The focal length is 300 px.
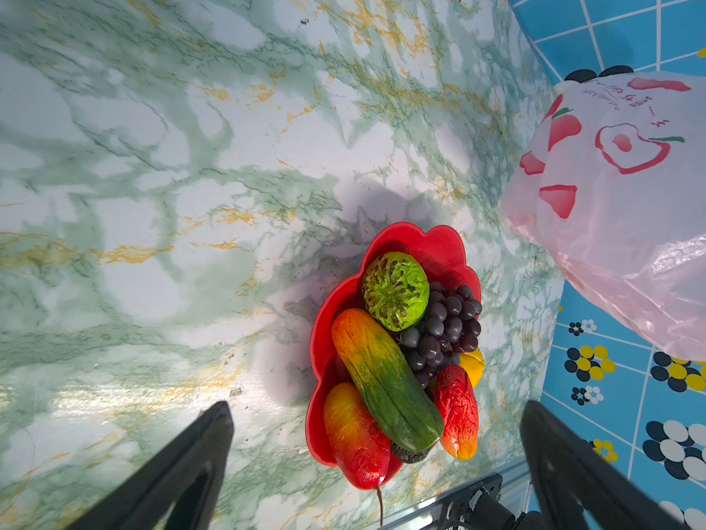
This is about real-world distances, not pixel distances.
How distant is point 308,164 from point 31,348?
0.683ft

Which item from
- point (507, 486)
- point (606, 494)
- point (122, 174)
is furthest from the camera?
point (507, 486)

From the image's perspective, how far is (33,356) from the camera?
182 millimetres

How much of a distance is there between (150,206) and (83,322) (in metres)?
0.076

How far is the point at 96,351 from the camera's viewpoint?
19.8 centimetres

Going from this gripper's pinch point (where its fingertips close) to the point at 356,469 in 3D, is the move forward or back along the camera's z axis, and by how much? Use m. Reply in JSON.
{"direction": "forward", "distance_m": 0.144}

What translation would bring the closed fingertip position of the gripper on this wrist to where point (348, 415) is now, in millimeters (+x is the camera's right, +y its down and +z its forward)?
(-8, 73, 160)

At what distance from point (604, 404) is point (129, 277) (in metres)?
0.923

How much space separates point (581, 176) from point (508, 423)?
0.555m

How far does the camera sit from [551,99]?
0.558m

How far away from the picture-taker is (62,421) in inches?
7.64

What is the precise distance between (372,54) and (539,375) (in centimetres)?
74.8

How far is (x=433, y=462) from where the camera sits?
46.1cm

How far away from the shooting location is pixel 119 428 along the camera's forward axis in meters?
0.212

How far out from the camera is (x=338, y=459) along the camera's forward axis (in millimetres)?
252

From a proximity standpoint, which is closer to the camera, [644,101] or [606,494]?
[606,494]

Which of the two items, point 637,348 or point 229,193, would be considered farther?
point 637,348

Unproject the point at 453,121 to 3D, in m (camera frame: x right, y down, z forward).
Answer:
(0.136, -0.181, 0.383)

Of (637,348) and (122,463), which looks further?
(637,348)

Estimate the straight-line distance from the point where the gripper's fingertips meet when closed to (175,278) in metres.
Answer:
0.180

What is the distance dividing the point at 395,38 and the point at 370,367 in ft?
1.028

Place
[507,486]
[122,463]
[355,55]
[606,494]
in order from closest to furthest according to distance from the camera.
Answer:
1. [606,494]
2. [122,463]
3. [355,55]
4. [507,486]

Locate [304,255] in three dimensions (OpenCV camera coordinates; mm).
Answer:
(-43, -10, 276)

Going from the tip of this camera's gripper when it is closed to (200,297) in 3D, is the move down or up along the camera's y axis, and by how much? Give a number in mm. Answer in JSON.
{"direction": "up", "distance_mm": 24}

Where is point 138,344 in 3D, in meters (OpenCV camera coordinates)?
(-0.143, 0.049, 0.210)

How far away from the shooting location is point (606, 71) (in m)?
0.528

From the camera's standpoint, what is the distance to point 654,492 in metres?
0.591
